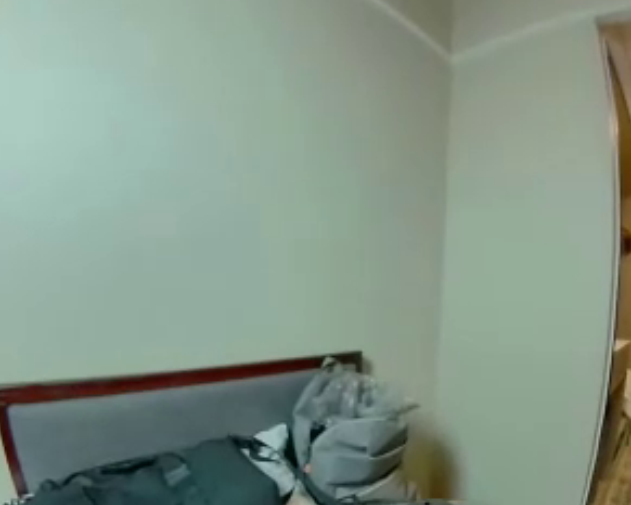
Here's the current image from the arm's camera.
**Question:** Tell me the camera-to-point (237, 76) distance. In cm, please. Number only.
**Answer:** 86.1

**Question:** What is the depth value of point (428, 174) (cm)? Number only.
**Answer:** 123.6

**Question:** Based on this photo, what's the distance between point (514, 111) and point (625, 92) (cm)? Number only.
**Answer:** 74.1

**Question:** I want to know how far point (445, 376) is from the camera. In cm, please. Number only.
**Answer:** 117.9

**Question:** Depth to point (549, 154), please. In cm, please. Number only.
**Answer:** 95.9

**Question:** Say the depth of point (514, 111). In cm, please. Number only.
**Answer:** 109.3

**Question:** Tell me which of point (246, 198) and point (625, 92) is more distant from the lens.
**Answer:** point (625, 92)

